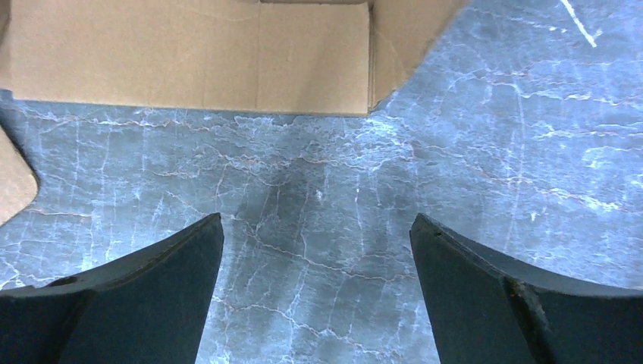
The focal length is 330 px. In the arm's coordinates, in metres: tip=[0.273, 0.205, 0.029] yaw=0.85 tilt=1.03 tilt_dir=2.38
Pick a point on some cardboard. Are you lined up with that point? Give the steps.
Cardboard: pixel (277, 56)
Going straight down, the gripper lands at: (313, 220)
Error right in the image ≈ -0.020 m
Error up in the image ≈ 0.088 m
Image right, in the arm's axes = (cos(yaw), sin(yaw)) = (cos(0.85), sin(0.85)) = (0.660, 0.751)
Image up, in the arm's axes = (-sin(yaw), cos(yaw)) = (-0.751, 0.660)
Move = error right * image right + error up * image up = -0.020 * (0.660, 0.751) + 0.088 * (-0.751, 0.660) = (-0.079, 0.043) m
Target = tip + move = (0.273, 0.205) + (-0.079, 0.043) = (0.194, 0.248) m
Distance to move = sqrt((-0.079)^2 + 0.043^2) = 0.090 m
Lined up (within 0.02 m)? 0.090 >= 0.02, so no
